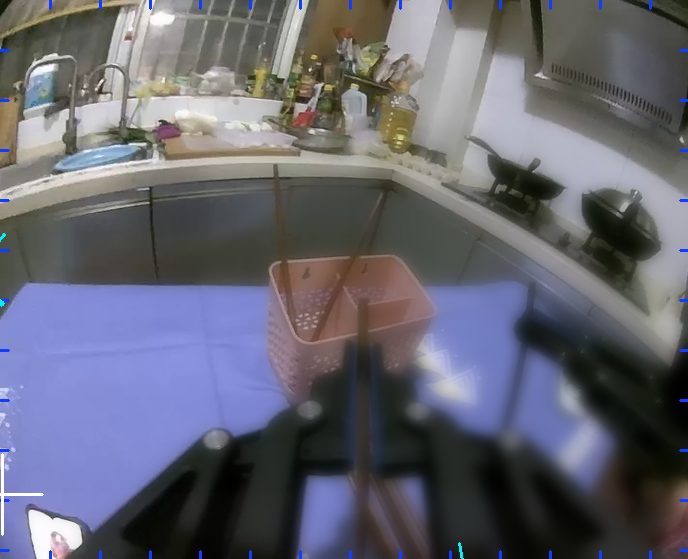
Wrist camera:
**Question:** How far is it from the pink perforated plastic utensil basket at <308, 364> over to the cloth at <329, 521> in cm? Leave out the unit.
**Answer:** 14.6

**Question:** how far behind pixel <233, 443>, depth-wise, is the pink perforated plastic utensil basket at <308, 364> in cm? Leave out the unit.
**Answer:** 18.7

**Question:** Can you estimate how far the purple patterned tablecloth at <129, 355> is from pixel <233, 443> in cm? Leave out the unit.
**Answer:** 31.3

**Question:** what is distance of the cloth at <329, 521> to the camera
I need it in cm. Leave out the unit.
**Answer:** 19.3

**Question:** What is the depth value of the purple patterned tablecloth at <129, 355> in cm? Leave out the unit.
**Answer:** 27.6

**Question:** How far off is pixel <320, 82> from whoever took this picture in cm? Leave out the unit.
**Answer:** 110.6

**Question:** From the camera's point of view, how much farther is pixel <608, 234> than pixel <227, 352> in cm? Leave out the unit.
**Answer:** 24.3

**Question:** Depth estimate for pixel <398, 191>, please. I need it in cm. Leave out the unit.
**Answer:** 96.4

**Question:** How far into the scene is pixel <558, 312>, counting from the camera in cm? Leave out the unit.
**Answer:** 60.2

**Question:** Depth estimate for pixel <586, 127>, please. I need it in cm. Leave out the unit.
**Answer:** 76.7

